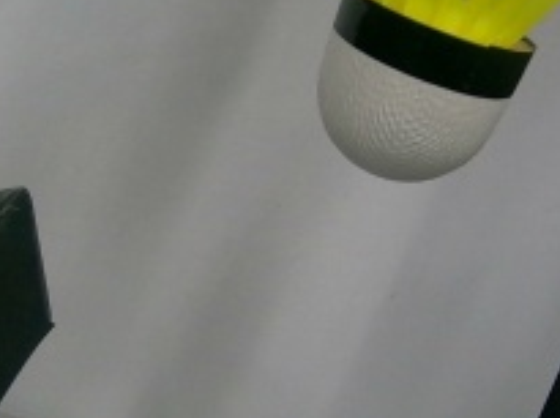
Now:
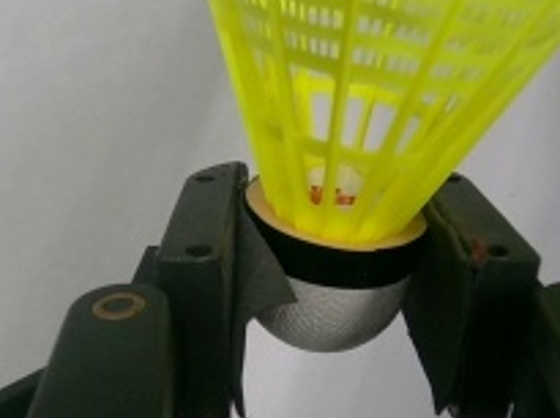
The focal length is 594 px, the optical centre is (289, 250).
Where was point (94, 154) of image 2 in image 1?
[163, 133]
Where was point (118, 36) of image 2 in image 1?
[197, 28]
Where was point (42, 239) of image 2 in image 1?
[109, 206]
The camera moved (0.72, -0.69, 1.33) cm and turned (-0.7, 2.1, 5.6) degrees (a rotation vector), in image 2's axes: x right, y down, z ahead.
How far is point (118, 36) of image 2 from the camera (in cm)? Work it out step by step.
Match in image 1: (197, 28)
Lens distortion: small
Corrected for the turn = (197, 28) rotated by (0.7, -2.1, -5.6) degrees = (152, 29)
Shift in x = 152 - 118 = 34 px
Pixels from centre = 152 - 289 = -137 px
Depth = (focal length * move right - pixels from centre * move ahead) / shift = (594 * 0.72 - (-137) * 1.33) / 34 = (427.68 - (-182.21)) / 34 = 609.89 / 34 = 17.9 cm
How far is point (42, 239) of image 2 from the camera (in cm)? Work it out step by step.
Match in image 1: (109, 206)
Lens distortion: small
Corrected for the turn = (109, 206) rotated by (0.7, -2.1, -5.6) degrees = (81, 217)
Shift in x = 81 - 42 = 39 px
Pixels from centre = 81 - 289 = -208 px
Depth = (focal length * move right - pixels from centre * move ahead) / shift = (594 * 0.72 - (-208) * 1.33) / 39 = (427.68 - (-276.64)) / 39 = 704.32 / 39 = 18.1 cm
